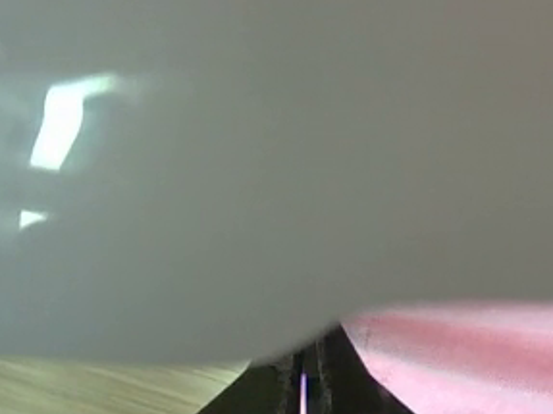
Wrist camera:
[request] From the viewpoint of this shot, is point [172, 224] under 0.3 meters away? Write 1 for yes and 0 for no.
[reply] 1
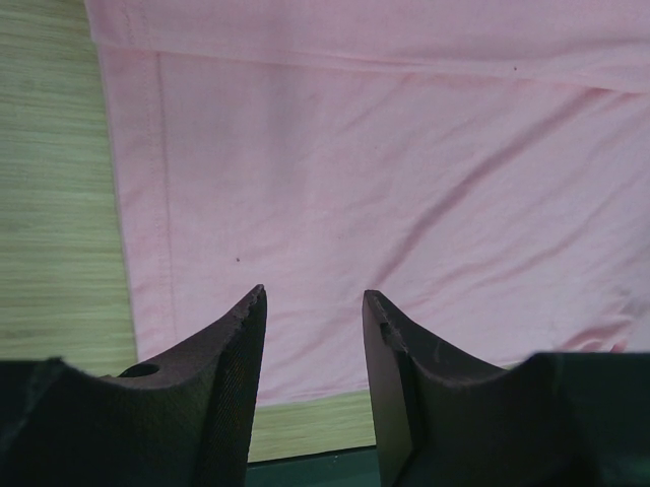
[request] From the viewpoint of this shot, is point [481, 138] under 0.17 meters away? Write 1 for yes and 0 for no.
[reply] 0
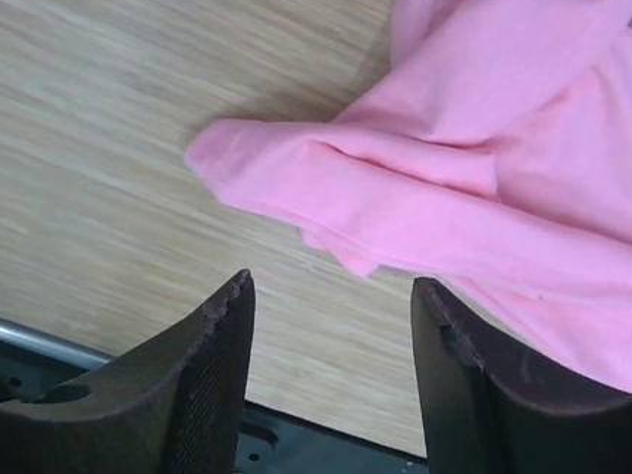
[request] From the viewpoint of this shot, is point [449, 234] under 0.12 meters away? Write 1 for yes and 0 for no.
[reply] 0
